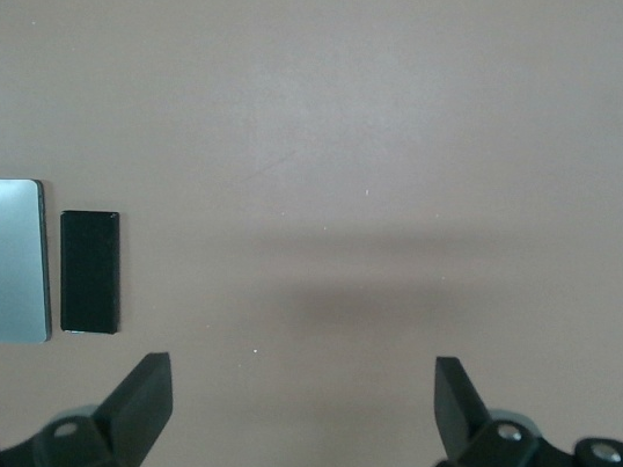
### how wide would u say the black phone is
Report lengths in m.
around 0.08m

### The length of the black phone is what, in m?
around 0.16m

